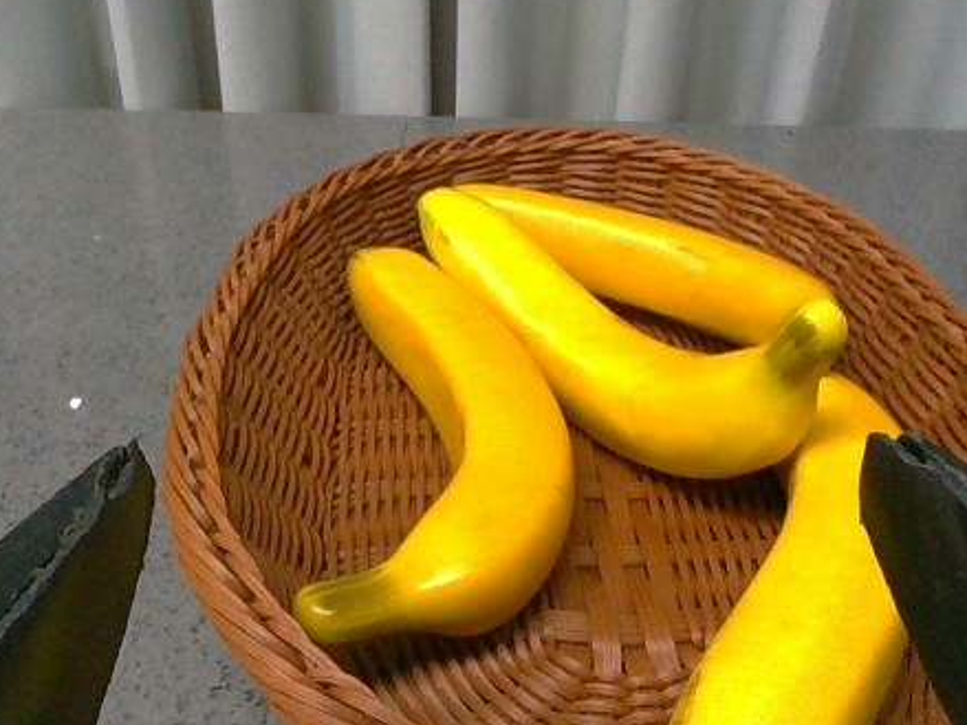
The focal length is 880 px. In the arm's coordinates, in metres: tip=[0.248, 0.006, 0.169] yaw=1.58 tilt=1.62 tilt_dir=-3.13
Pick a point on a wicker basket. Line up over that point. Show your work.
Wicker basket: pixel (307, 461)
Spot straight below the gripper: below the picture
Error right in the picture ≈ -0.046 m
Error up in the picture ≈ 0.156 m
Picture right, in the arm's axes = (cos(yaw), sin(yaw)) = (cos(1.58), sin(1.58)) = (-0.009, 1.000)
Picture up, in the arm's axes = (-sin(yaw), cos(yaw)) = (-1.000, -0.009)
Move = error right × picture right + error up × picture up = -0.046 × (-0.009, 1.000) + 0.156 × (-1.000, -0.009) = (-0.156, -0.047) m
New position = tip + move = (0.248, 0.006) + (-0.156, -0.047) = (0.092, -0.041) m
Distance to move = √((-0.156)² + (-0.047)²) = 0.163 m
Lined up already (within 0.02 m)? 0.163 ≥ 0.02, so no
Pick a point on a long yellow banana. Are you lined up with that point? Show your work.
Long yellow banana: pixel (728, 287)
Spot straight below the gripper: below the picture
Error right in the picture ≈ 0.112 m
Error up in the picture ≈ 0.218 m
Picture right, in the arm's axes = (cos(yaw), sin(yaw)) = (cos(1.58), sin(1.58)) = (-0.009, 1.000)
Picture up, in the arm's axes = (-sin(yaw), cos(yaw)) = (-1.000, -0.009)
Move = error right × picture right + error up × picture up = 0.112 × (-0.009, 1.000) + 0.218 × (-1.000, -0.009) = (-0.219, 0.110) m
New position = tip + move = (0.248, 0.006) + (-0.219, 0.110) = (0.029, 0.116) m
Distance to move = √((-0.219)² + 0.110²) = 0.245 m
Lined up (within 0.02 m)? 0.245 ≥ 0.02, so no
